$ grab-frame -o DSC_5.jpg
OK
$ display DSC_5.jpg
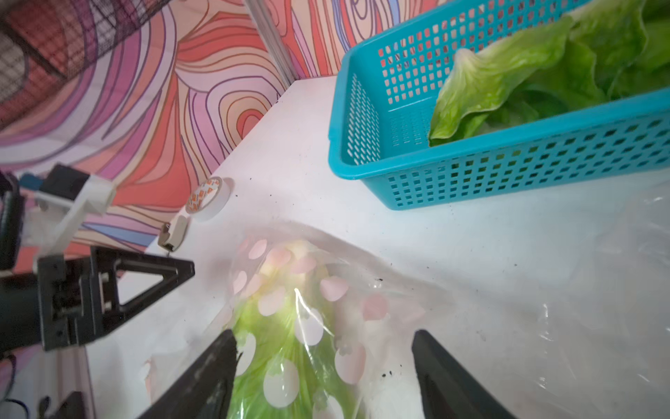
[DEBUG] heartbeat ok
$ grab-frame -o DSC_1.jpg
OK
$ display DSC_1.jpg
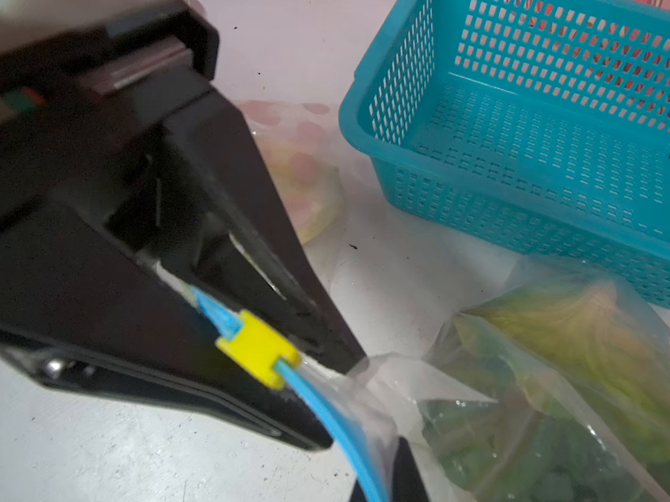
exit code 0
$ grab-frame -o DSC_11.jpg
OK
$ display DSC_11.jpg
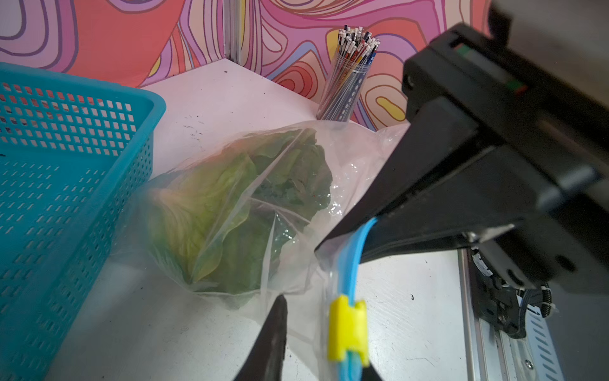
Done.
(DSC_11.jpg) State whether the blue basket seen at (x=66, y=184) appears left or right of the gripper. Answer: Left.
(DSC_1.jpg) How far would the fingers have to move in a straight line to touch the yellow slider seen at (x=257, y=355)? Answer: 43 mm.
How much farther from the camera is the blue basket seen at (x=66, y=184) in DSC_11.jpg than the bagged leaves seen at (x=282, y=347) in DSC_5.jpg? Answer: 116 mm.
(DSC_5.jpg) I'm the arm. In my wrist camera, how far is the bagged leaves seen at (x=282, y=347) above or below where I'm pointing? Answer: 74 mm down.
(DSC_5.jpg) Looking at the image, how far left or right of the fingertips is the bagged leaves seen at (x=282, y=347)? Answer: 31 mm left.
